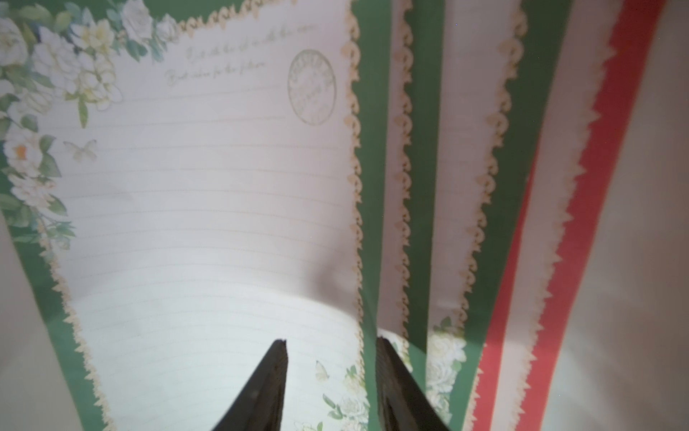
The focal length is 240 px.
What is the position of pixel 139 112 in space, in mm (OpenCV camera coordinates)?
(-82, -41, 102)

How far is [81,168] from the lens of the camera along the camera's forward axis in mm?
111

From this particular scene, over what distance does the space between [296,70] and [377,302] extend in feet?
0.316

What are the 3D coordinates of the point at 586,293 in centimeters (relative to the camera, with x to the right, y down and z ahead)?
(8.6, 2.5, 8.1)

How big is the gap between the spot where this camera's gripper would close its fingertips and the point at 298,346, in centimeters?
4.6

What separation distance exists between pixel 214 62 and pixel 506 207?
0.118 meters

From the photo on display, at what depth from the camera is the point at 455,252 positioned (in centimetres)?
9.5

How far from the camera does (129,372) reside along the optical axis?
14.0cm

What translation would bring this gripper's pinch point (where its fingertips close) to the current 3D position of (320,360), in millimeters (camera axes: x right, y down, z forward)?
(-7, 24, 38)

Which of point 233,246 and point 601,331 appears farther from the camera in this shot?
point 233,246

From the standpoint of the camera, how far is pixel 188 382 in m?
0.148

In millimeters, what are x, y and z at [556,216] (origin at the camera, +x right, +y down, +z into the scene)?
(75, 0, 80)

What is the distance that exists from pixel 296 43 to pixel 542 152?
8.6 centimetres

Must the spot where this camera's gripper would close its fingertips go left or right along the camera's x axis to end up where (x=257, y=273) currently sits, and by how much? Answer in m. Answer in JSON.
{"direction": "left", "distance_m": 0.039}

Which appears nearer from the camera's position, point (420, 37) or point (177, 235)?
point (420, 37)

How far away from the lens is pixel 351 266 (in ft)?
0.365

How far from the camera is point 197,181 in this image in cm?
10.7

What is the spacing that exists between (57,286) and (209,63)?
126 millimetres

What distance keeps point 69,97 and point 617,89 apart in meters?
0.194

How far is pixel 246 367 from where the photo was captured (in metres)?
0.142

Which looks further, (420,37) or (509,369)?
(509,369)

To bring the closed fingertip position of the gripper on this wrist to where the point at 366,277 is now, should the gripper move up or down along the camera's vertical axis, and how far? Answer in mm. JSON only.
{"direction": "up", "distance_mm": 24}

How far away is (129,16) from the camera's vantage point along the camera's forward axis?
90 millimetres

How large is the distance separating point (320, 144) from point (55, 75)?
116 millimetres

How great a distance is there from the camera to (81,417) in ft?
0.429
